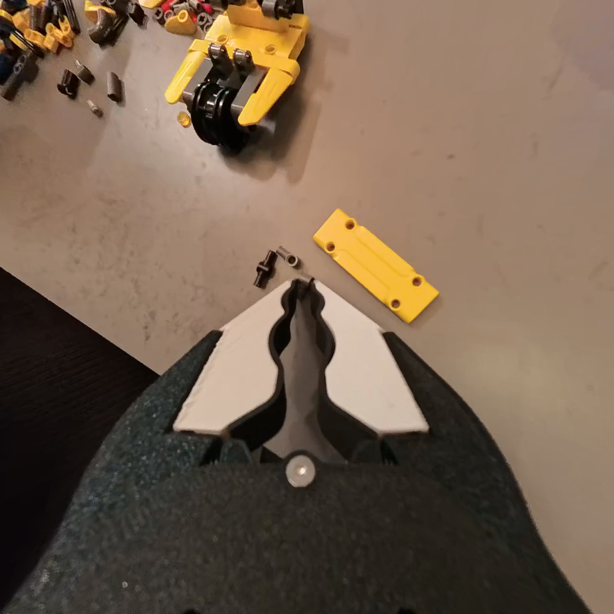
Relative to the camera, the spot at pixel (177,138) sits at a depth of 17.7 centimeters.
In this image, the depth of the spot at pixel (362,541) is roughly 4.3 centimeters.
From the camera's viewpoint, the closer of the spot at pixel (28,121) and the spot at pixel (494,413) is the spot at pixel (494,413).
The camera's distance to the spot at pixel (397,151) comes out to 14.6 centimeters.
